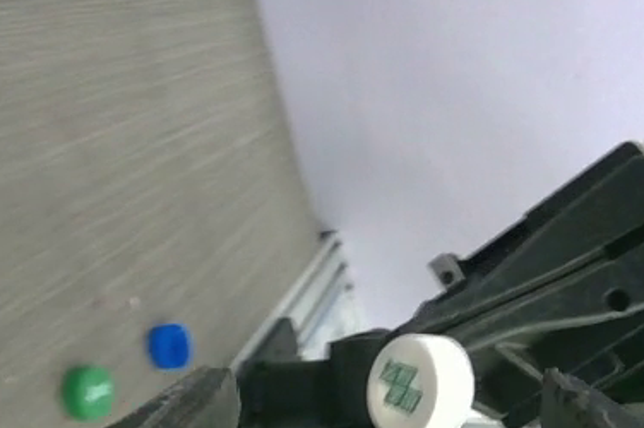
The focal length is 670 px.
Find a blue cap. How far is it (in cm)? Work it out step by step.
Location: (168, 339)
Edge pixels: (169, 324), (169, 368)
Size in pixels = 368 − 324 = 44 px
Actual size ≈ 3.0 cm
Depth = focal length × actual size ÷ size in pixels = 670 × 3.0 ÷ 44 = 45.7 cm
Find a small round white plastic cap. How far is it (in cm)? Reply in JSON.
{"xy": [420, 391], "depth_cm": 17.6}
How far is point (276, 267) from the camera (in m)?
0.656
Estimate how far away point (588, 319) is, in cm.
21.8
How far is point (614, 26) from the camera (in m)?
0.672
